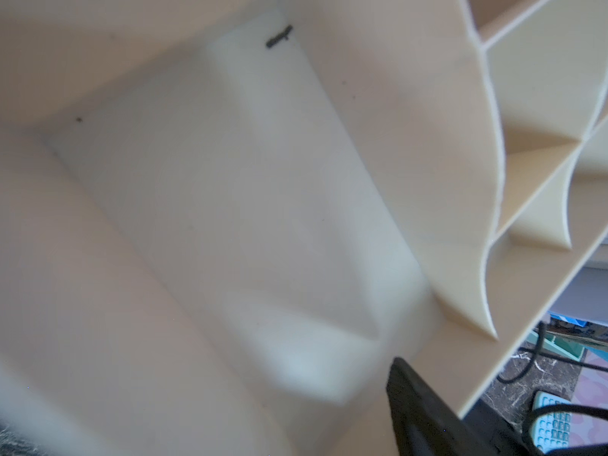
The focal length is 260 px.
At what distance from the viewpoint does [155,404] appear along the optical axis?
0.193 feet

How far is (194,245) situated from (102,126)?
39 millimetres

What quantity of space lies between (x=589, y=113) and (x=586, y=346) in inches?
14.66

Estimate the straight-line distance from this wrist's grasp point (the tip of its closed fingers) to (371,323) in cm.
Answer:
3.5

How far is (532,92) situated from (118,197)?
0.14m

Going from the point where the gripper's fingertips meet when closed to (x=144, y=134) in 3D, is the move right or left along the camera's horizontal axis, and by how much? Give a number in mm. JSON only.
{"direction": "left", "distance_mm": 41}

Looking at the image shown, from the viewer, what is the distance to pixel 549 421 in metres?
0.53

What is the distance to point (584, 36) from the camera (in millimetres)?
83

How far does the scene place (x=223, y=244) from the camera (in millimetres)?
81

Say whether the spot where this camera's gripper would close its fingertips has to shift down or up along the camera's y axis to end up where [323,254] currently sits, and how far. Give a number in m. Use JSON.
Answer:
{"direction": "up", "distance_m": 0.041}

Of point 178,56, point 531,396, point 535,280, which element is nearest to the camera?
point 178,56

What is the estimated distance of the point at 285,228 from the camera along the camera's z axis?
0.09 m

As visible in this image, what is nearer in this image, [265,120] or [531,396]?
[265,120]

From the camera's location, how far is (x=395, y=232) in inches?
4.12

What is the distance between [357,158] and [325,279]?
44 mm

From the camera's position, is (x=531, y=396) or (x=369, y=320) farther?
(x=531, y=396)

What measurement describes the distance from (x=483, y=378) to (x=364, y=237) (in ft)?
0.22

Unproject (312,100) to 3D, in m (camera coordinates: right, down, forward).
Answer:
(0.003, -0.041, 0.088)

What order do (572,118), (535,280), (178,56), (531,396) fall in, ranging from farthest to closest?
1. (531,396)
2. (535,280)
3. (572,118)
4. (178,56)

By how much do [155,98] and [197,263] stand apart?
46mm

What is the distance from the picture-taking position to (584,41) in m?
0.08

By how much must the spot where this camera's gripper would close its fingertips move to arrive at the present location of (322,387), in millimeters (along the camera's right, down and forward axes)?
(11, 6, 2)

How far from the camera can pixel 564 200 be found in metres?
0.11

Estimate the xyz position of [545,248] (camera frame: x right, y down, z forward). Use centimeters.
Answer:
(11.0, 0.9, 12.2)

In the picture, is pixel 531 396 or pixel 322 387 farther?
pixel 531 396

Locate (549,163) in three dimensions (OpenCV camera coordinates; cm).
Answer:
(9.4, -2.3, 10.2)

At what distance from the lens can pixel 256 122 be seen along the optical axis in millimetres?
82
